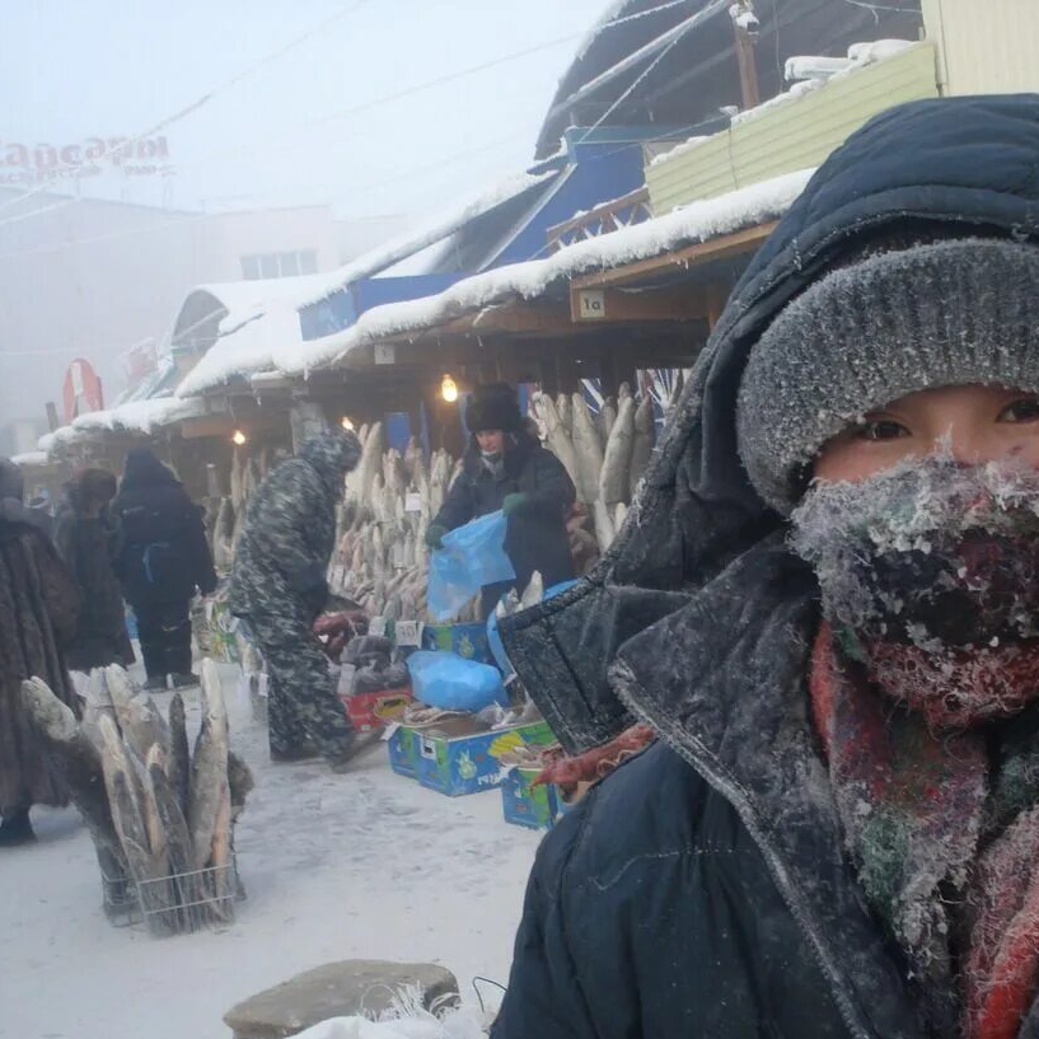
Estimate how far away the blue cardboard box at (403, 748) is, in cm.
689.1
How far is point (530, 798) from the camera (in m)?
5.582
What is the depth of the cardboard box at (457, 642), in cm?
701.6
